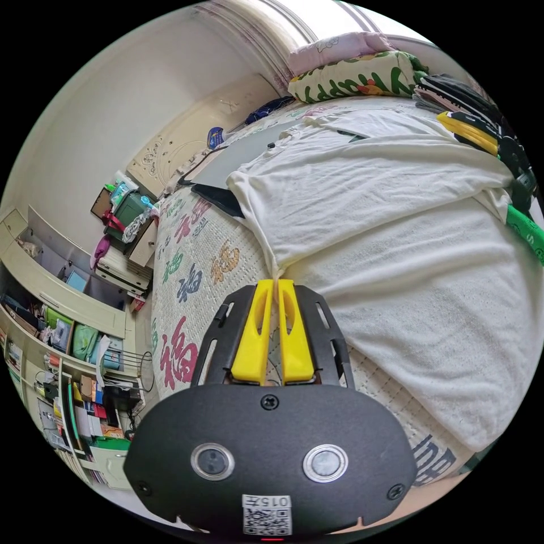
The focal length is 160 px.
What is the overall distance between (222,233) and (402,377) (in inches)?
14.75

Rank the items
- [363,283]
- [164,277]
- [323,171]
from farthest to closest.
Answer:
[164,277] > [323,171] > [363,283]

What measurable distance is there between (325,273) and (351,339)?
0.076 meters

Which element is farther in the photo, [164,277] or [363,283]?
[164,277]

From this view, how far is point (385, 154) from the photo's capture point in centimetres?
18.5

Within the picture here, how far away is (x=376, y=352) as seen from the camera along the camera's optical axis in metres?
0.119

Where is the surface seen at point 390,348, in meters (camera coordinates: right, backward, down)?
(0.105, -0.112, 0.064)

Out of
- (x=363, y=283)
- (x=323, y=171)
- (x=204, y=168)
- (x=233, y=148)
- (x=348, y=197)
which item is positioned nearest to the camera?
(x=363, y=283)

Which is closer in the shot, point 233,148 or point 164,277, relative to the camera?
point 164,277

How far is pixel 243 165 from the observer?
0.424 metres

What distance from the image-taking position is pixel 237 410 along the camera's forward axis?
0.042m

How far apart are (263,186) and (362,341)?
1.091 feet

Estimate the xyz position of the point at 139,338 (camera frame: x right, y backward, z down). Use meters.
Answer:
(-1.929, -1.682, 0.872)

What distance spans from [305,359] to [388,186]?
0.238 meters

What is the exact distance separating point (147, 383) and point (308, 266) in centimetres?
218.1

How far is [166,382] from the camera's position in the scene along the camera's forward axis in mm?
236

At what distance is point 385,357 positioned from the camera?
0.366ft

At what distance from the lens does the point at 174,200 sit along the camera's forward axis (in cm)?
106.3

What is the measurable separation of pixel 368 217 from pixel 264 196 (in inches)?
8.12

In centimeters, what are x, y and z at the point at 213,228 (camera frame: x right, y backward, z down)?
(-15.0, -37.0, -12.3)

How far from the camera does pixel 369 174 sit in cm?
18.8

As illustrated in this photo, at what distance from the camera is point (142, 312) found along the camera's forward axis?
6.028 ft

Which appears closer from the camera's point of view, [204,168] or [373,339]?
[373,339]
